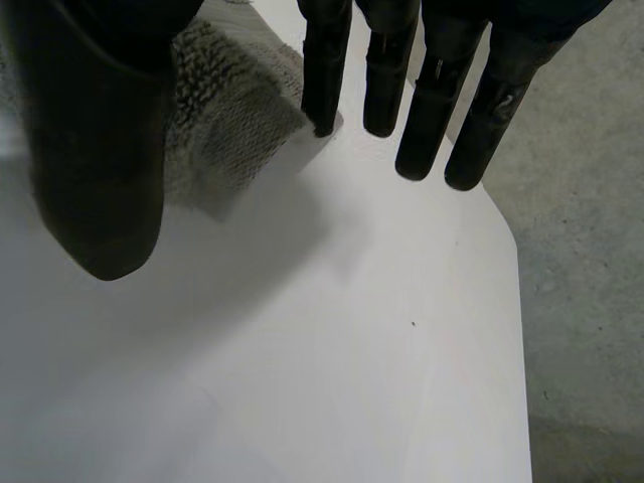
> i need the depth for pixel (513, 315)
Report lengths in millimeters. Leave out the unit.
409
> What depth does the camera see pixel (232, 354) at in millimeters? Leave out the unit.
136
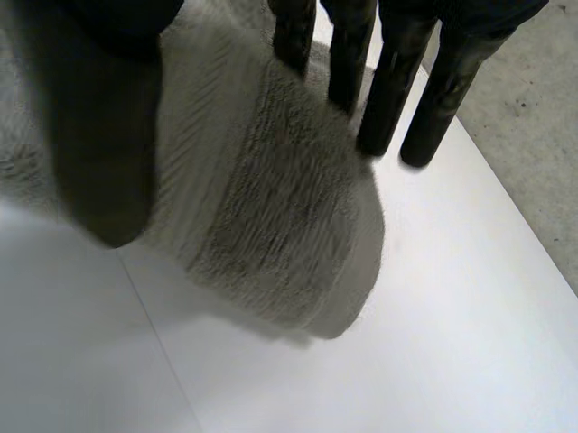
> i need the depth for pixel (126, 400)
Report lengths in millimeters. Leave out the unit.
117
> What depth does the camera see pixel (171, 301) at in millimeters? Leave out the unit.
140
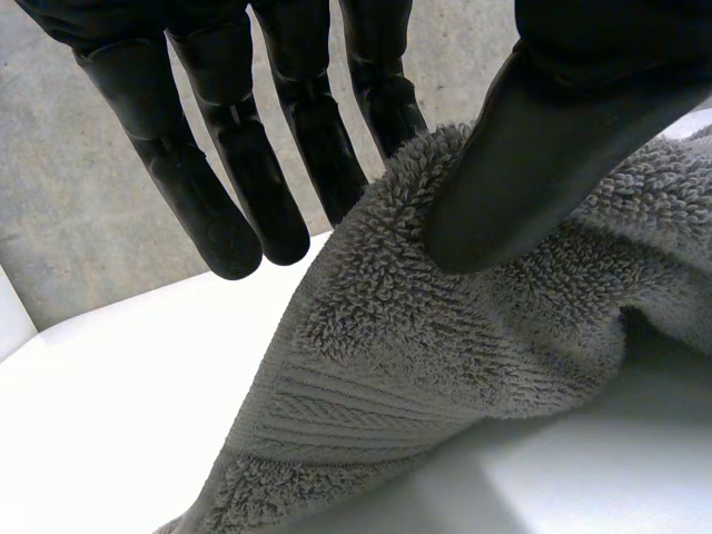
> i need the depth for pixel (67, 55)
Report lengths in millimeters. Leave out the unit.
580
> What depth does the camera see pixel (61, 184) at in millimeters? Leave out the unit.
613
